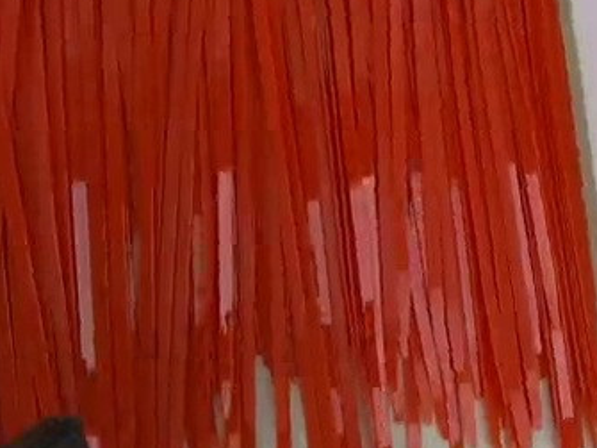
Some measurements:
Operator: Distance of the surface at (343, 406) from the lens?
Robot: It's about 28.4 centimeters away.
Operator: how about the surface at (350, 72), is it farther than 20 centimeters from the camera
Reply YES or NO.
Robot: YES
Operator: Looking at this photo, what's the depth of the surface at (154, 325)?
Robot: Looks like 28.1 centimeters.
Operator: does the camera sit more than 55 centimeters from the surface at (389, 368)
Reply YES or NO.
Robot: NO
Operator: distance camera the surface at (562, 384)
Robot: Maybe 28.7 centimeters.
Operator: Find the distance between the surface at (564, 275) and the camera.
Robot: The depth is 28.9 centimeters.
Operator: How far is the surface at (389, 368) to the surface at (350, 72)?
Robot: It's about 12.4 centimeters.
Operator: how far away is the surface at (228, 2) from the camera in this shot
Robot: About 28.9 centimeters.
